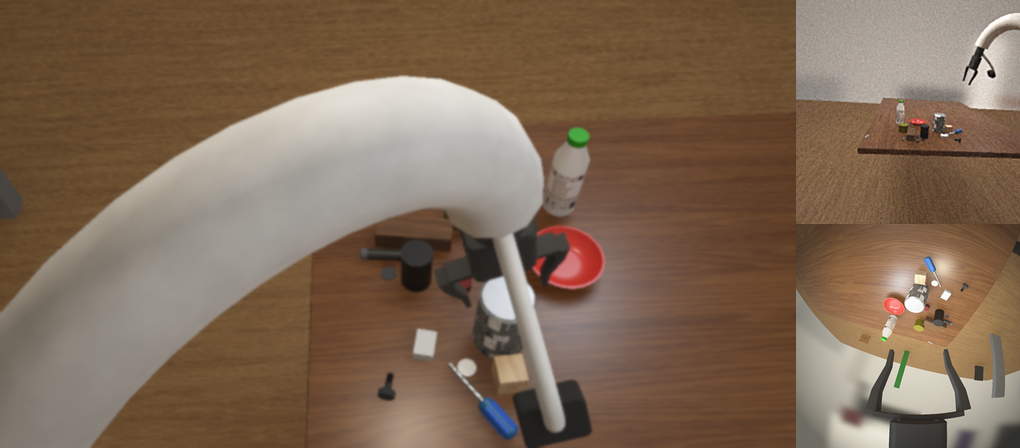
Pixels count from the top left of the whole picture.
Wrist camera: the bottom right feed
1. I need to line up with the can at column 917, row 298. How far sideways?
left by 0.2 cm
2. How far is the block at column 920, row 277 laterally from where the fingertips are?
right by 0.9 cm
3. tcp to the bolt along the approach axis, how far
approximately 26.3 cm
